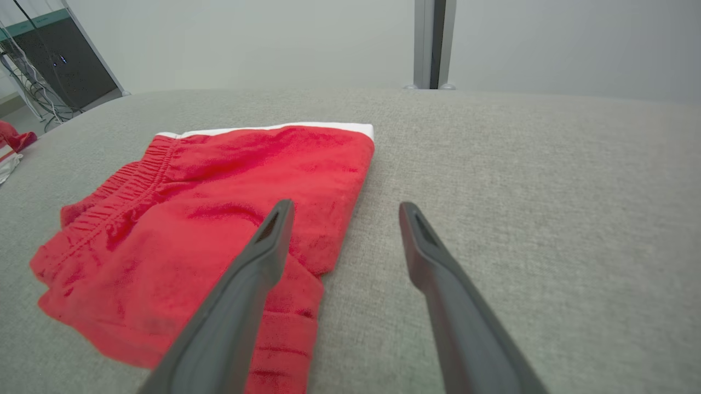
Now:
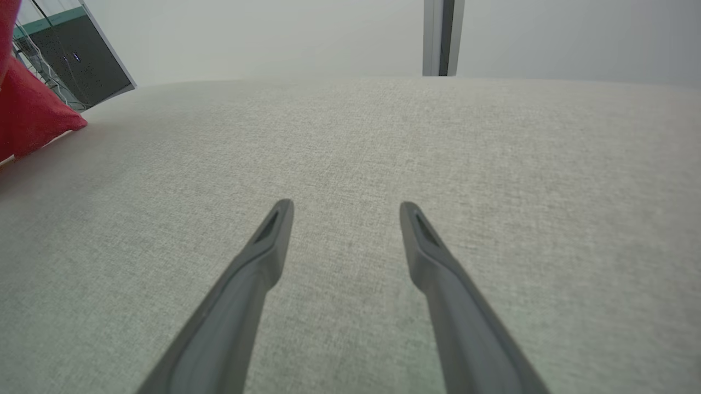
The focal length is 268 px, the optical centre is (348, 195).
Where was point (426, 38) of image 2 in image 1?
[417, 47]
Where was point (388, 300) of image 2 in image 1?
[371, 352]
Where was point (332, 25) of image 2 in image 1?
[322, 33]
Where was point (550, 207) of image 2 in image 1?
[540, 243]
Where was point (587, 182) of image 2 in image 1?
[578, 215]
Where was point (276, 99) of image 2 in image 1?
[261, 114]
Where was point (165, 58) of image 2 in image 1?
[151, 63]
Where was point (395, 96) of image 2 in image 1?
[383, 113]
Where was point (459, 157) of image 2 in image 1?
[447, 185]
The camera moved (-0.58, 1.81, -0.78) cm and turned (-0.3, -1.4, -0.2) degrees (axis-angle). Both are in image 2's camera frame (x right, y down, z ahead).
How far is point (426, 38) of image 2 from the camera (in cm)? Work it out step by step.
Match in image 1: (417, 47)
Lens distortion: small
Without the rotation = (417, 47) rotated by (0.3, 1.4, 0.2) degrees = (425, 44)
Parallax in y = 44 − 38 = 6 px, too small to triangulate
Estimated depth ≈ 53.3 cm
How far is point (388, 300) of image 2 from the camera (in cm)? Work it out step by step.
Match in image 1: (371, 352)
Lens distortion: small
Without the rotation = (371, 352) rotated by (0.3, 1.4, 0.2) degrees = (377, 351)
Parallax in y = 351 − 300 = 51 px
Pixels from centre = 351 − 195 = 156 px
Depth = (focal length × move down − pixels from centre × move ahead) / parallax = (268 × 1.81 − 156 × (-0.78)) / 51 = (485.08 − (-121.68)) / 51 = 606.76 / 51 = 11.9 cm
